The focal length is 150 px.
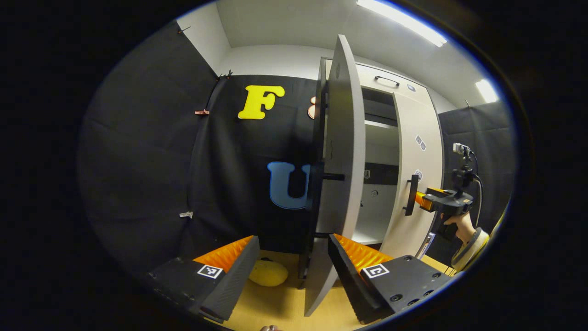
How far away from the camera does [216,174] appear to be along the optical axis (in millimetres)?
797

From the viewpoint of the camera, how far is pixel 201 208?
0.77 m

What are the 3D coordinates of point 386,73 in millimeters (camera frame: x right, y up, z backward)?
(396, 456, -404)

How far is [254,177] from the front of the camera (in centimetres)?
84.4

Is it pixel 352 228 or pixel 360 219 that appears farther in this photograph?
pixel 360 219

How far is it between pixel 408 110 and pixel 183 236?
128.0 cm

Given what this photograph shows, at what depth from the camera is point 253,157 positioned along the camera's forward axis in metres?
0.85

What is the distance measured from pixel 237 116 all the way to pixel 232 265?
93.8 centimetres

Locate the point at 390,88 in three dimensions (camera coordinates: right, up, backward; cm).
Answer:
(37.7, 34.9, -40.2)

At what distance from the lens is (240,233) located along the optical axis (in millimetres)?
814

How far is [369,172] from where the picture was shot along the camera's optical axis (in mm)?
663

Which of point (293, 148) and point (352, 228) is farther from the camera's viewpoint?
point (293, 148)

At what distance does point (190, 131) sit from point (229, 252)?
33.79 inches

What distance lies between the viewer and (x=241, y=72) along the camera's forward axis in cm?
86.9

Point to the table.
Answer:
[275, 303]

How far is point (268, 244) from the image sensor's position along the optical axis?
83.8cm

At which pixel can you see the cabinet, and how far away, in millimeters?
(376, 151), 664 millimeters

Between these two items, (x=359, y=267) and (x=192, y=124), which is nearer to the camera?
(x=359, y=267)

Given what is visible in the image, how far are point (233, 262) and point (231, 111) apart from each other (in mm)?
968
